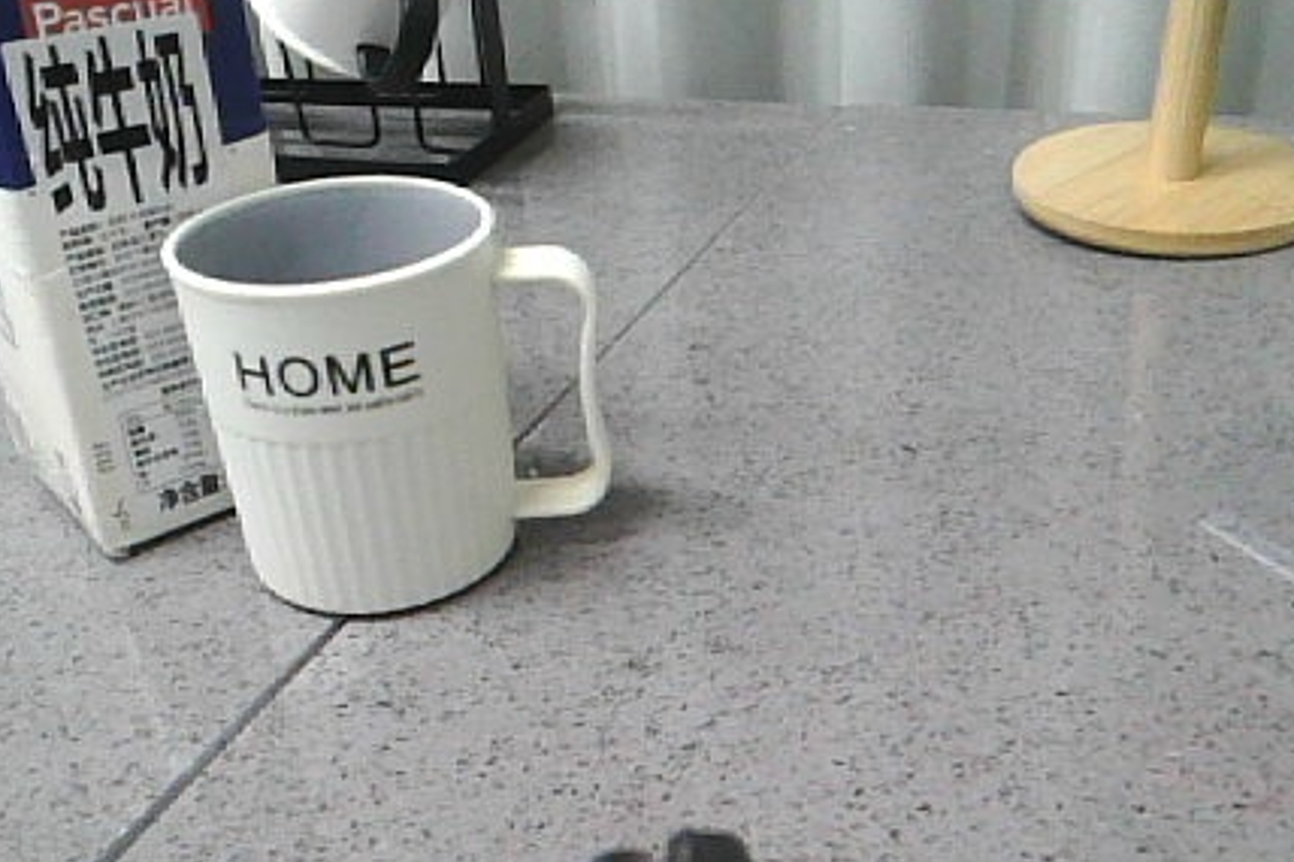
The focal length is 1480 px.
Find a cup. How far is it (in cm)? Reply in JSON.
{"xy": [355, 391], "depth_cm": 35.2}
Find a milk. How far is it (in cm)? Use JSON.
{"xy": [92, 225], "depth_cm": 38.9}
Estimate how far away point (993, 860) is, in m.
0.30
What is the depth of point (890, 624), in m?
0.37
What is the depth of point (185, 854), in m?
0.32
